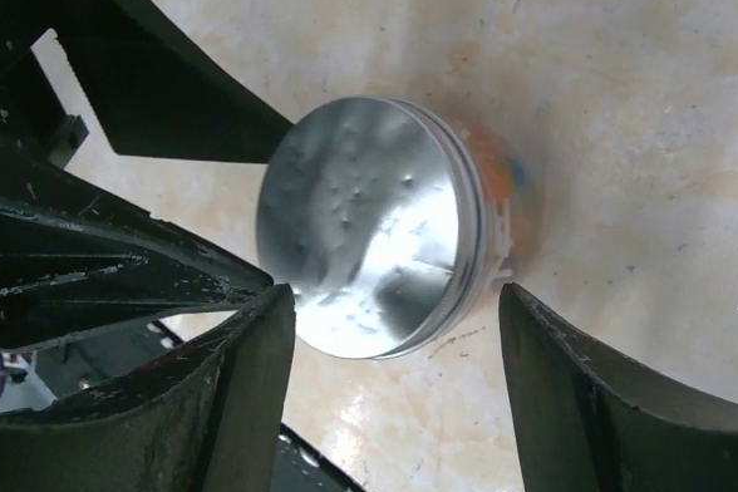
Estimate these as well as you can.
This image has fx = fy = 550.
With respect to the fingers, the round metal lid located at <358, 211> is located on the left.
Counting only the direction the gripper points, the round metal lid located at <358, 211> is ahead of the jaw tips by 3cm.
